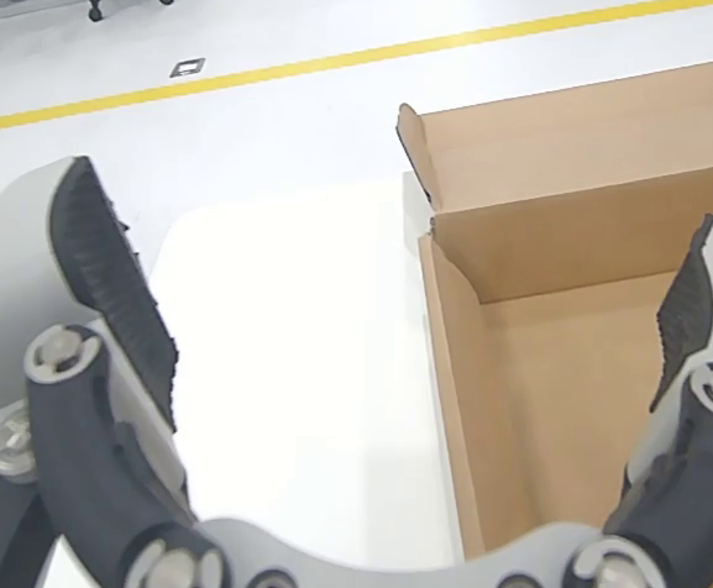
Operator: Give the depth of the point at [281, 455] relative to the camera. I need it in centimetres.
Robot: ~34.8 cm
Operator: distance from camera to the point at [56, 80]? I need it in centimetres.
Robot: ~246.0 cm
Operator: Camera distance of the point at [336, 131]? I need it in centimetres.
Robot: ~176.1 cm
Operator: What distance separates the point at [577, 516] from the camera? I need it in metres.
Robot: ~0.284 m
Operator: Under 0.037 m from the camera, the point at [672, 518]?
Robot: no
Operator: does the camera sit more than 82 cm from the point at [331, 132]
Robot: yes
